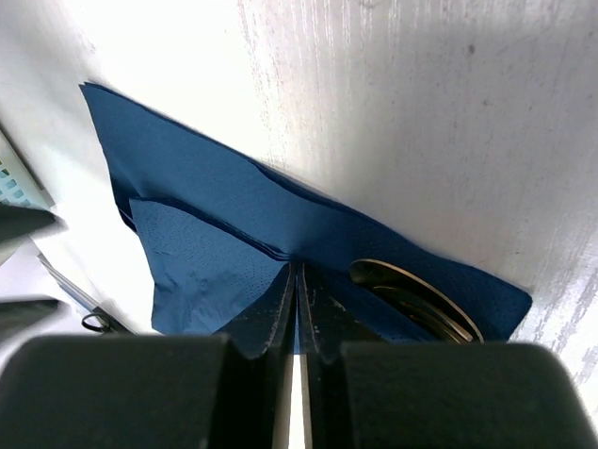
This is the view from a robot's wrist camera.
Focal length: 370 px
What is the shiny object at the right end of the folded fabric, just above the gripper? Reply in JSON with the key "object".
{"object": "gold-coloured utensil"}

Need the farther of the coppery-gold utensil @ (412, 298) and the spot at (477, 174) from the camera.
the coppery-gold utensil @ (412, 298)

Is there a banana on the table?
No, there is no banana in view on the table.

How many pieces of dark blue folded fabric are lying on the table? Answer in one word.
One

